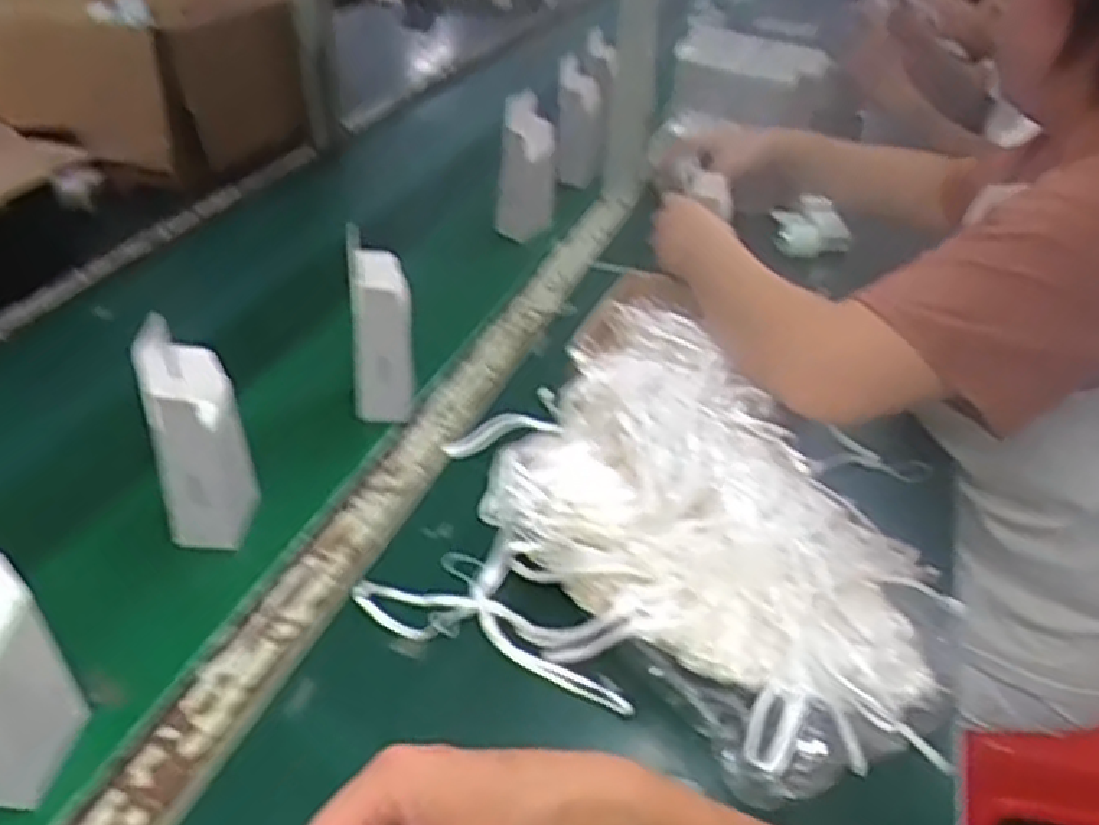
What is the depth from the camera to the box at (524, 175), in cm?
112.6
